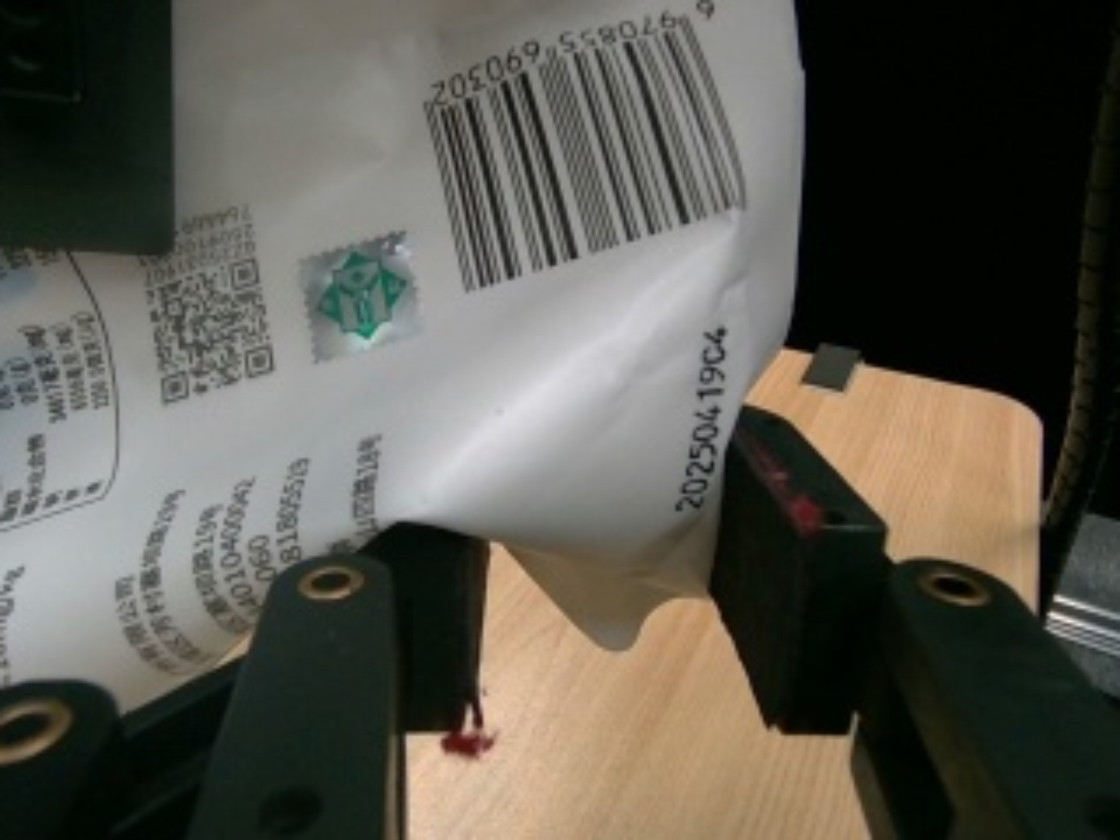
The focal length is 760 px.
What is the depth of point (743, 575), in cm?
8.2
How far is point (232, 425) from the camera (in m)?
0.08
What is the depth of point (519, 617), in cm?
24.9
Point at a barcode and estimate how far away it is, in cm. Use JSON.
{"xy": [586, 148], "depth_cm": 7.6}
